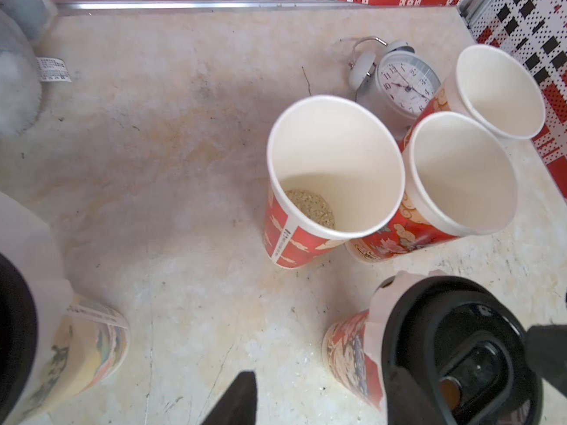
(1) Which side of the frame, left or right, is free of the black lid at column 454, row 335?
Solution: Left.
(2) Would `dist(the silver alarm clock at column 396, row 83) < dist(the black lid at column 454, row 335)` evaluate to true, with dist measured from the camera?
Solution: No.
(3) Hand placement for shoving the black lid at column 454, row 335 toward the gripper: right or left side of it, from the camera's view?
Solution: Right.
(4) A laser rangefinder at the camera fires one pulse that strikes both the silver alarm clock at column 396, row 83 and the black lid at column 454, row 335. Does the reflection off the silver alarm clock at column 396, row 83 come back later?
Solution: Yes.
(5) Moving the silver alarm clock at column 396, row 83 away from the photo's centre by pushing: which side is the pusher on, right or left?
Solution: Left.
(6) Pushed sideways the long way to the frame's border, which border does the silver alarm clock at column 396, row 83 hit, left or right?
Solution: Left.
